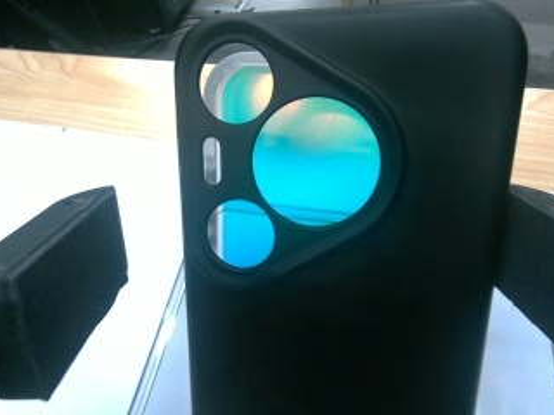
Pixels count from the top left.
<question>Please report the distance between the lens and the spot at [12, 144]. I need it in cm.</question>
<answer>25.6 centimeters</answer>
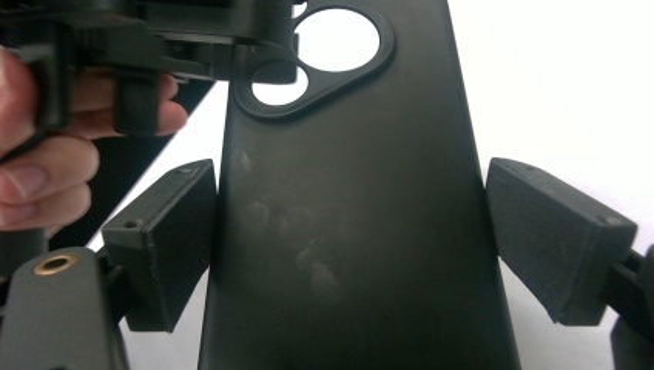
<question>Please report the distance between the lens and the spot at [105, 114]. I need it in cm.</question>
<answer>14.9 centimeters</answer>
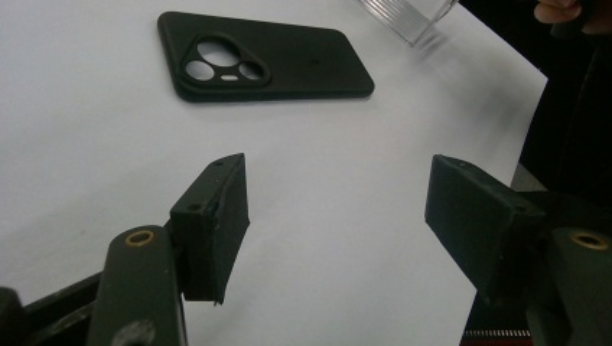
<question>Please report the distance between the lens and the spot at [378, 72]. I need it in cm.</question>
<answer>30.2 centimeters</answer>
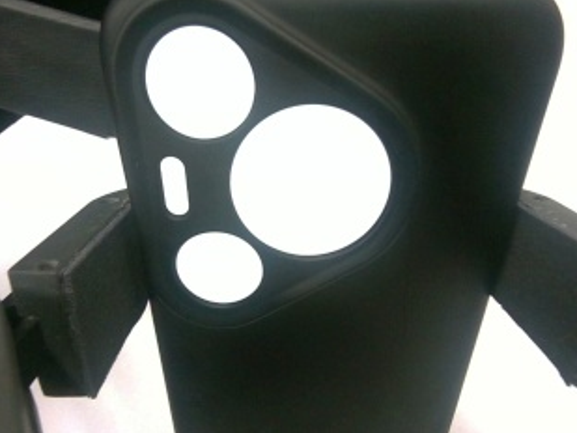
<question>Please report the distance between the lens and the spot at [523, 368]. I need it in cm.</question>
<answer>15.8 centimeters</answer>
